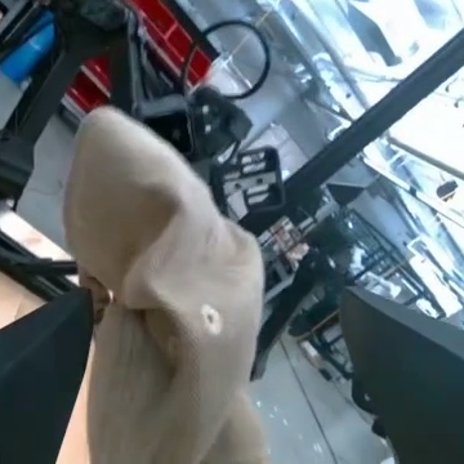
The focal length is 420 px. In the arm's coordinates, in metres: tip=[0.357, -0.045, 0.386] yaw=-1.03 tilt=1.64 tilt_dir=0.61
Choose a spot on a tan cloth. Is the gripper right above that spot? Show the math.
Tan cloth: at (172, 257)
Where the gripper would land: (185, 338)
Error right in the picture ≈ -0.015 m
Error up in the picture ≈ 0.015 m
Picture right, in the arm's axes = (cos(yaw), sin(yaw)) = (cos(-1.03), sin(-1.03)) = (0.515, -0.857)
Picture up, in the arm's axes = (-sin(yaw), cos(yaw)) = (0.857, 0.515)
Move = error right * picture right + error up * picture up = -0.015 * (0.515, -0.857) + 0.015 * (0.857, 0.515) = (0.005, 0.021) m
Target = tip + move = (0.357, -0.045) + (0.005, 0.021) = (0.362, -0.024) m
Length of the move = sqrt(0.005^2 + 0.021^2) = 0.022 m
Lined up (within 0.02 m)? 0.022 >= 0.02, so no
